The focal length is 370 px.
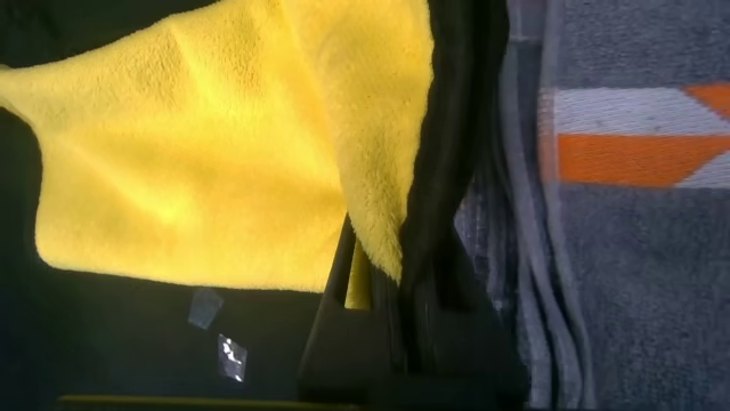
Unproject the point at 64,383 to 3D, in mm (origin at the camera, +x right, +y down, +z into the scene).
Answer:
(-235, 136, 289)

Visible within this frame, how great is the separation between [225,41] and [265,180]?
0.07 metres

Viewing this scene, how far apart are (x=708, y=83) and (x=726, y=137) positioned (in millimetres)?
20

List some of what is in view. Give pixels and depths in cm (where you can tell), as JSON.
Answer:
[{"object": "yellow towel", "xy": [228, 148], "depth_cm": 18.5}, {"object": "grey towel", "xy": [639, 251]}]

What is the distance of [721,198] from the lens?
13.4cm

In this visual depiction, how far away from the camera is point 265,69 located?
6.49 inches

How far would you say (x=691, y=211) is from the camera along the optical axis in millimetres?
137

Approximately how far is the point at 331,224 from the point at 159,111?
0.12 metres

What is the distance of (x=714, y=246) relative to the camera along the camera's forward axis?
13.7 centimetres

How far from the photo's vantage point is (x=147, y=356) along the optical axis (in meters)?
0.26

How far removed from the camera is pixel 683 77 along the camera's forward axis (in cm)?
13.3

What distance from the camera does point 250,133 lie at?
0.18 meters

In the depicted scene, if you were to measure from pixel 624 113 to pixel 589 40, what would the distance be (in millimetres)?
31

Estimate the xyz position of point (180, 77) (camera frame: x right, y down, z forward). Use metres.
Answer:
(-0.088, -0.064, 0.177)

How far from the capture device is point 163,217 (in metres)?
0.23

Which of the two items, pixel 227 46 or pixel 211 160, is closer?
pixel 227 46

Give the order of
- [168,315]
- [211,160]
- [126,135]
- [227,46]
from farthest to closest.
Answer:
1. [168,315]
2. [126,135]
3. [211,160]
4. [227,46]

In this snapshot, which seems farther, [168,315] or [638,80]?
[168,315]
